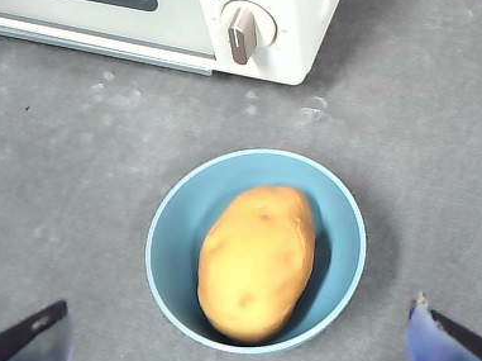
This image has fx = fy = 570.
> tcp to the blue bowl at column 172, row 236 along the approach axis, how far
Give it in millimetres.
Around 192 mm
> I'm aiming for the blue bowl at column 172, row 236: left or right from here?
Left
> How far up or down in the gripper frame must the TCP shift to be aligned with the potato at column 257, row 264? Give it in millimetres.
Down by 65 mm
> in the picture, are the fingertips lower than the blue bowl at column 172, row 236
Yes
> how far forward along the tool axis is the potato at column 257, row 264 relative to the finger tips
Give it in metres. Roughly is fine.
Around 0.15 m
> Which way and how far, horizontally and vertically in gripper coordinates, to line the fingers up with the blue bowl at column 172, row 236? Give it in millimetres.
Left by 40 mm / down by 66 mm
